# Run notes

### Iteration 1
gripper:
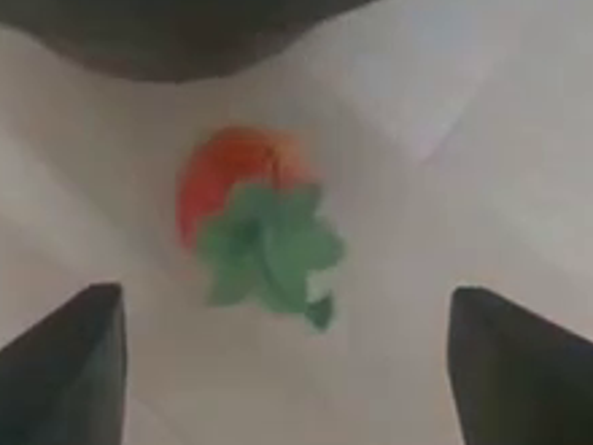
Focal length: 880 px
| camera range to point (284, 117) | 17.1cm. |

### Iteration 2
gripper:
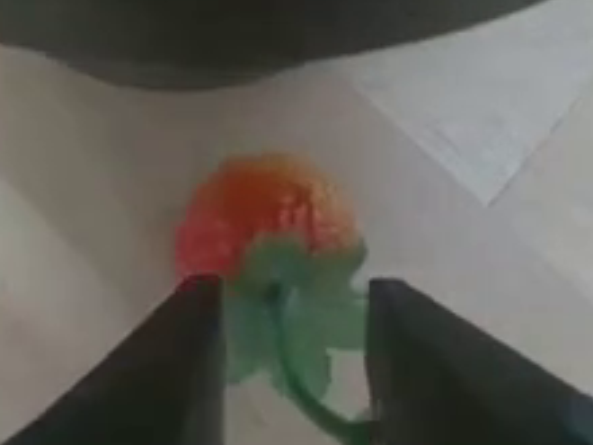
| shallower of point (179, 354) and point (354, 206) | Point (179, 354). |
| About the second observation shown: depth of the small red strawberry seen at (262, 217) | 11.9cm. |
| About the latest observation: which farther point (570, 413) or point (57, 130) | Point (57, 130). |

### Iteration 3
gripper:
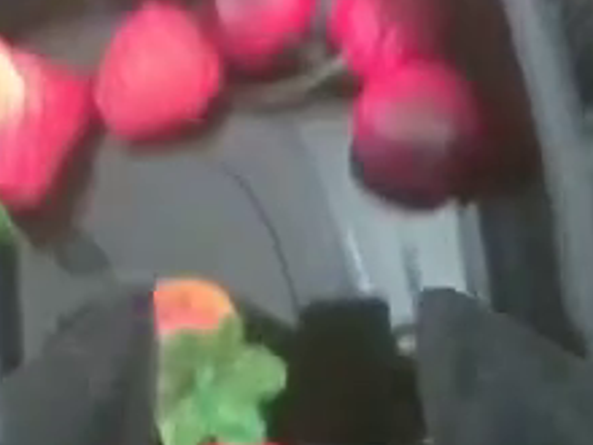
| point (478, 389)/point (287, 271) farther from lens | Point (287, 271). |

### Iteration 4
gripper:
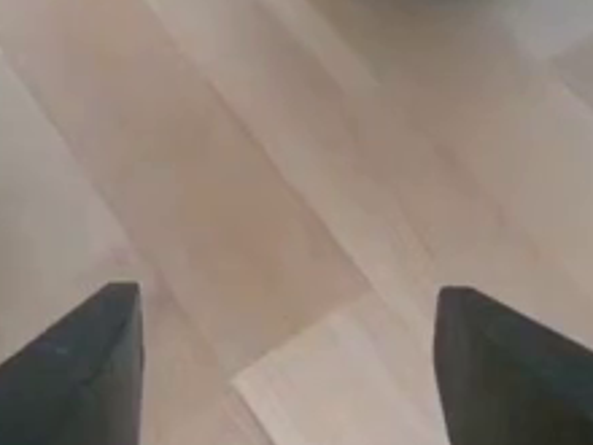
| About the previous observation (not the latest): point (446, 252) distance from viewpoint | 18.0cm. |
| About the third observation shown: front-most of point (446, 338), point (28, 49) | Point (446, 338). |
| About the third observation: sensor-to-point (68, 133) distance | 16.4cm. |
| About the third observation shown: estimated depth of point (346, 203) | 18.3cm. |
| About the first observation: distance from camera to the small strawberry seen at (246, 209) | 15.0cm. |
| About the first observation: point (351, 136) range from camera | 17.1cm. |
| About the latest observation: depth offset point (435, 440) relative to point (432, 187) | -3.5cm. |
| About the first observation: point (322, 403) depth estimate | 16.4cm. |
